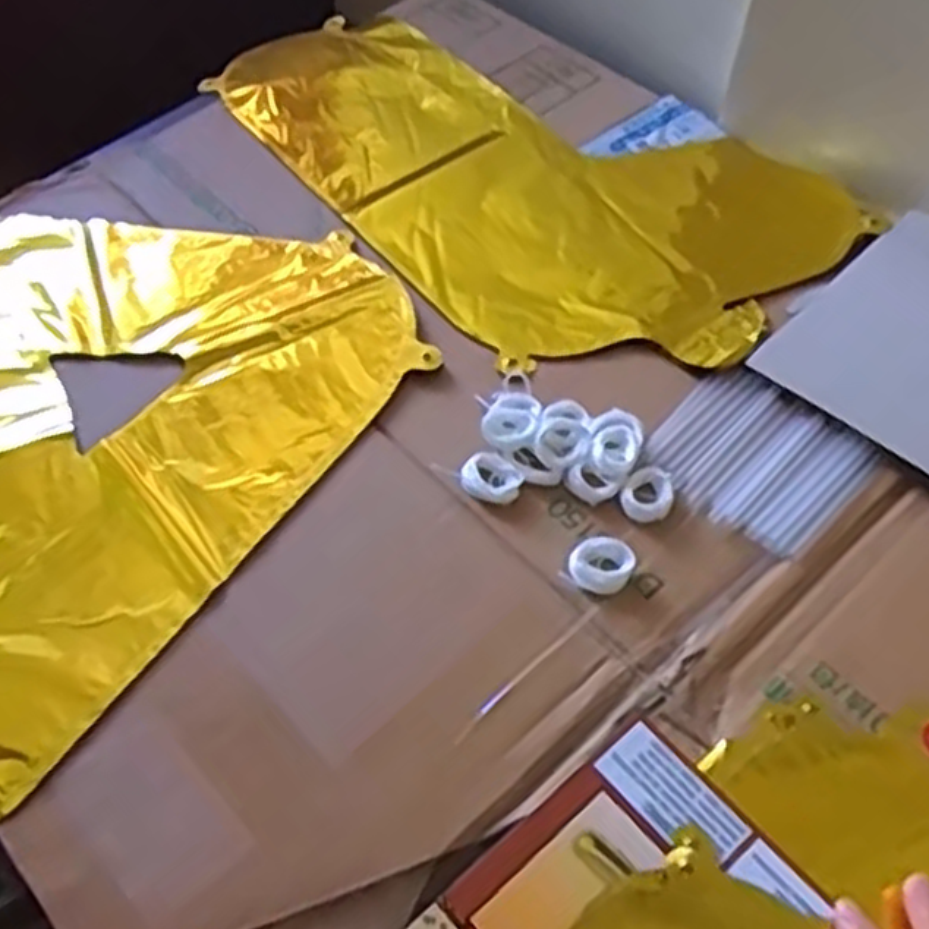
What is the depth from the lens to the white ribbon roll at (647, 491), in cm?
49.2
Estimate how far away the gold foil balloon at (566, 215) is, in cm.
65.9
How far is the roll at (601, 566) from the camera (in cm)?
47.1
